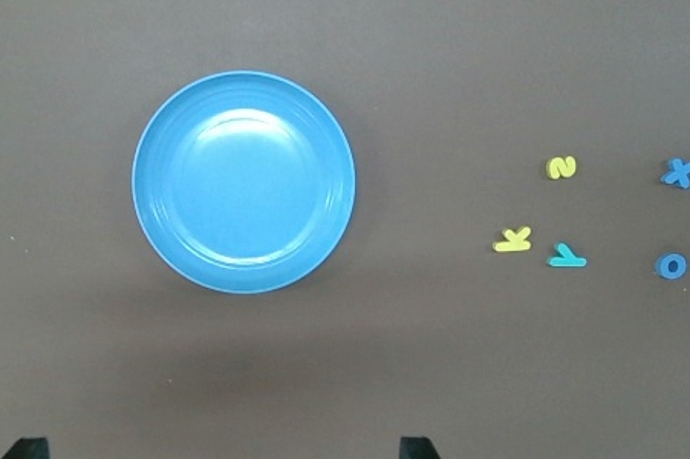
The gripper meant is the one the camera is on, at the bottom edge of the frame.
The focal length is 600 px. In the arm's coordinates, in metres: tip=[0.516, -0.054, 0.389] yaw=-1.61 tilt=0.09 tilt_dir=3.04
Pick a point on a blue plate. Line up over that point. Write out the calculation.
Blue plate: pixel (244, 166)
Spot straight below the gripper: (254, 221)
Error right in the picture ~ -0.009 m
Error up in the picture ~ 0.051 m
Picture right, in the arm's axes = (cos(yaw), sin(yaw)) = (cos(-1.61), sin(-1.61)) = (-0.039, -0.999)
Picture up, in the arm's axes = (-sin(yaw), cos(yaw)) = (0.999, -0.039)
Move = error right * picture right + error up * picture up = -0.009 * (-0.039, -0.999) + 0.051 * (0.999, -0.039) = (0.051, 0.007) m
Target = tip + move = (0.516, -0.054) + (0.051, 0.007) = (0.567, -0.047) m
Distance to move = sqrt(0.051**2 + 0.007**2) = 0.051 m
Lined up already (within 0.02 m)? 0.051 >= 0.02, so no
